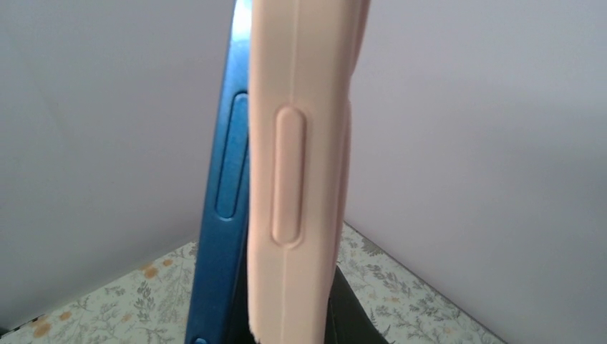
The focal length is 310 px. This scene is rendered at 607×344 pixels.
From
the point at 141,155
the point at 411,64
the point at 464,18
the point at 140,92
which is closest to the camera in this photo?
the point at 464,18

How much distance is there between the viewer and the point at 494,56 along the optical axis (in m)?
0.338

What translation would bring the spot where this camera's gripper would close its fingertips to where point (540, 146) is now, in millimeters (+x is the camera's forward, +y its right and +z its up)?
(242, 259, 65)

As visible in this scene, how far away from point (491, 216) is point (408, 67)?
0.240 meters

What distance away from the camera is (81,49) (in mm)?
522

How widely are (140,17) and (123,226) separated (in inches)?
17.33

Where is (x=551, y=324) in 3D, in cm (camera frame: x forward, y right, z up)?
(41.4, 33.6, -20.3)

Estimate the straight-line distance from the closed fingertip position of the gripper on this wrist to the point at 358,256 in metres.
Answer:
0.592

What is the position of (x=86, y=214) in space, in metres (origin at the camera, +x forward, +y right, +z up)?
(0.635, -0.455, -0.083)

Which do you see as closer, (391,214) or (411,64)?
(411,64)

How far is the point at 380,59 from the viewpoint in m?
0.473

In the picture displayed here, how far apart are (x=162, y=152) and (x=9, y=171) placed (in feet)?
0.823

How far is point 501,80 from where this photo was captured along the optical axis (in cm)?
34.3

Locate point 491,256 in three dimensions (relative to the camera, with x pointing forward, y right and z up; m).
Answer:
(0.451, 0.276, -0.120)

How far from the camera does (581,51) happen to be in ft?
0.911

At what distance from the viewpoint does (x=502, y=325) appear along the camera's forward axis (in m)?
0.485

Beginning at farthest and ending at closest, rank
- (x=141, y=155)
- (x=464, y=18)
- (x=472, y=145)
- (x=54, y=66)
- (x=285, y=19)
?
(x=141, y=155), (x=54, y=66), (x=472, y=145), (x=464, y=18), (x=285, y=19)

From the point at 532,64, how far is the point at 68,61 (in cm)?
67.5

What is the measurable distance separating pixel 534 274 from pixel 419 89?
292mm

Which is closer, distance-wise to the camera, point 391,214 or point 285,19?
point 285,19

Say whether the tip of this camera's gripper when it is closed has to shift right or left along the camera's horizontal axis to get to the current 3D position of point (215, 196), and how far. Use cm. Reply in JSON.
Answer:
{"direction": "left", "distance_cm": 1.9}

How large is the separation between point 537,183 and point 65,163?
2.491 feet

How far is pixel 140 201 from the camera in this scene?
689mm

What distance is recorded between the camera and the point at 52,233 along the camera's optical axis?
61.2cm

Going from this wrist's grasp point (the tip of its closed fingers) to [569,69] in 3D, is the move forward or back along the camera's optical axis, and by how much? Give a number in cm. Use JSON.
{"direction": "forward", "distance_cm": 19.5}

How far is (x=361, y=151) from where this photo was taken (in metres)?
0.603

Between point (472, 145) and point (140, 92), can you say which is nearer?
point (472, 145)
